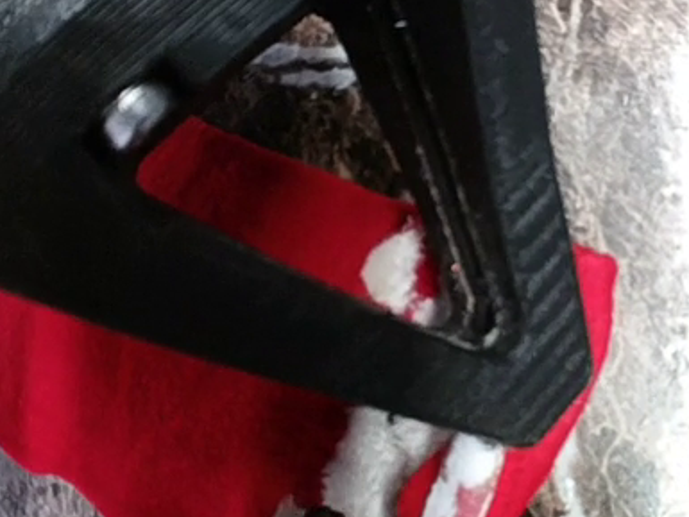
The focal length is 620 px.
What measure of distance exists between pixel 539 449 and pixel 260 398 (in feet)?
0.152

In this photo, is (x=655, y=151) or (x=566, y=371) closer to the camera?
(x=566, y=371)

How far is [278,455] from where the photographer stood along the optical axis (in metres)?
0.100

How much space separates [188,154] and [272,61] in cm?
2.5

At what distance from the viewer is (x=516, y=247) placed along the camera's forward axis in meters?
0.065

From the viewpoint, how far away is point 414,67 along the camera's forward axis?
0.061m

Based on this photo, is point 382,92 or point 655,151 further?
point 655,151

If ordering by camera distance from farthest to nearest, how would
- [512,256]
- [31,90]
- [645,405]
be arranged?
[645,405], [512,256], [31,90]

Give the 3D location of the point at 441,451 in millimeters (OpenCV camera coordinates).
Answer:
(14, 29, 87)

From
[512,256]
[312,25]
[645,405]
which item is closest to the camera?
[512,256]

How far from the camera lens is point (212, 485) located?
10.2 centimetres

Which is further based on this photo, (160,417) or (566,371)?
(160,417)

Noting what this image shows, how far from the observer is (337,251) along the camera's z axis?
0.103 m

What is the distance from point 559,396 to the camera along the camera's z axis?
0.244 feet

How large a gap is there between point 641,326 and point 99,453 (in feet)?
0.337

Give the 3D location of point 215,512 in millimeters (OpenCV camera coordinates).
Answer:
(-23, 45, 101)

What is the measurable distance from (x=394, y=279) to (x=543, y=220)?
1.42 inches

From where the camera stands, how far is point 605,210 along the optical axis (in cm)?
9.9

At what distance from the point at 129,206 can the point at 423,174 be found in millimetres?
36

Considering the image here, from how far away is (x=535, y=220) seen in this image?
2.56 inches

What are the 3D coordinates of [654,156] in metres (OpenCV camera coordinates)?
(0.054, -0.017, 0.097)

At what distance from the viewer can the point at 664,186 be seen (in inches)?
3.78
